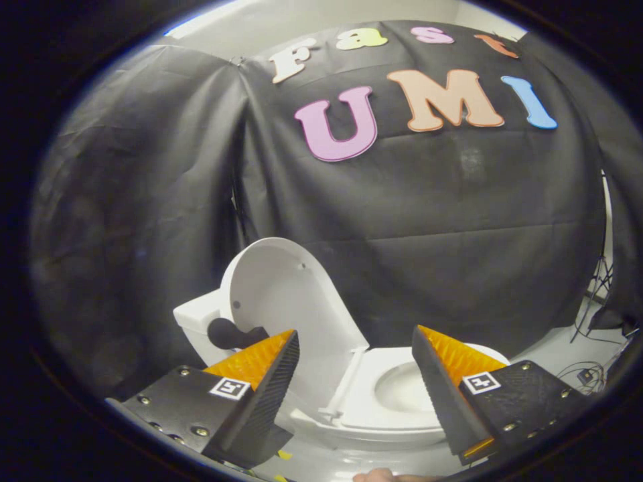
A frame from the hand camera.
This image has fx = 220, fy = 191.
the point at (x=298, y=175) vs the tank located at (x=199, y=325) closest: tank located at (x=199, y=325)
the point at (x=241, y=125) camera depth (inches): 30.6
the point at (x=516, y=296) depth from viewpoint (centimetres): 51.2
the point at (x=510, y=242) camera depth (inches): 20.1
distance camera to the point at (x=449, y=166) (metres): 0.579
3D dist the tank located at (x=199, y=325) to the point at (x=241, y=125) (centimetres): 88.8
